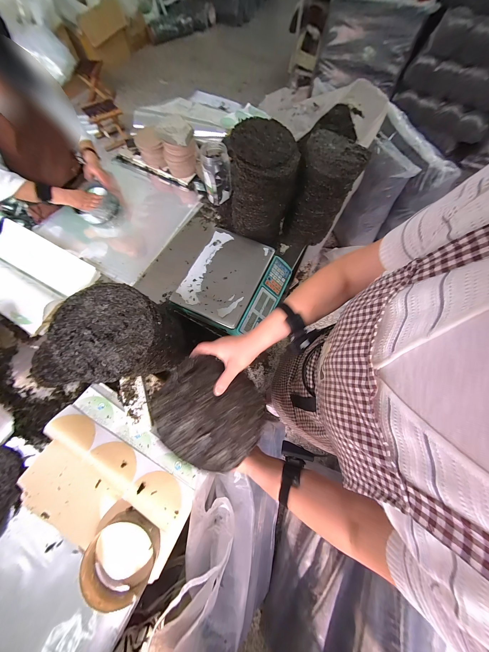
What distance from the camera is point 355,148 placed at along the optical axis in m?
0.66

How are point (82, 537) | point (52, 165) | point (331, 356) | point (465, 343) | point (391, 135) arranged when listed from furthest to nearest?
point (391, 135) > point (52, 165) > point (82, 537) > point (331, 356) > point (465, 343)

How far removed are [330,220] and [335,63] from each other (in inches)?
81.00

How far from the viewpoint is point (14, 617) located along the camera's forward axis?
0.54 m

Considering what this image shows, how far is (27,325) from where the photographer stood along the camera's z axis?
0.76m

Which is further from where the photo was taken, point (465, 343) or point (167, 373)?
point (167, 373)

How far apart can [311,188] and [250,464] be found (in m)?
0.84

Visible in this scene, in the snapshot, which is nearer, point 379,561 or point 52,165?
point 379,561

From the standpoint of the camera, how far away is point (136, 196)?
1.20 meters

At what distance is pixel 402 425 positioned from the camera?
0.631ft

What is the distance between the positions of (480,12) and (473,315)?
2.80 metres

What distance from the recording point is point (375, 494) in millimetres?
214

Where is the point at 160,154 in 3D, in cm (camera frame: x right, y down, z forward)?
(-41.7, -84.9, 101.6)

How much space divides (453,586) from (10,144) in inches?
59.40

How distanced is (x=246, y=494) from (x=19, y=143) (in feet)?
5.05

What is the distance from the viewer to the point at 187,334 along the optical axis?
774mm

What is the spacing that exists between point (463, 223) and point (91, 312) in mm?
576

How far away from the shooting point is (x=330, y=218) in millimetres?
815

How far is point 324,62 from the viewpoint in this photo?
1.75 meters

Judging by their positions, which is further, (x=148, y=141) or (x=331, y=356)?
(x=148, y=141)

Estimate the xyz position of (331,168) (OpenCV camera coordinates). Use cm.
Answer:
(27.4, -49.3, 64.3)

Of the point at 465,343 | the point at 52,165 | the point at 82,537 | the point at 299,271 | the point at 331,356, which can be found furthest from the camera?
the point at 299,271

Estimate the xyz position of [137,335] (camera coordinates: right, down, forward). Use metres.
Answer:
(-0.224, 0.021, 0.431)
